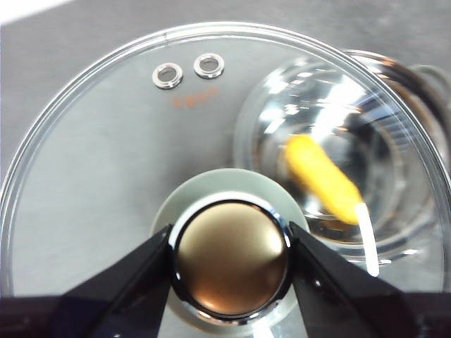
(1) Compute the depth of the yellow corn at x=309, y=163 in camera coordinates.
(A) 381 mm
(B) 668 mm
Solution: (A) 381 mm
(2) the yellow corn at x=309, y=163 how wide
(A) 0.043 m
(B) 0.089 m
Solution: (A) 0.043 m
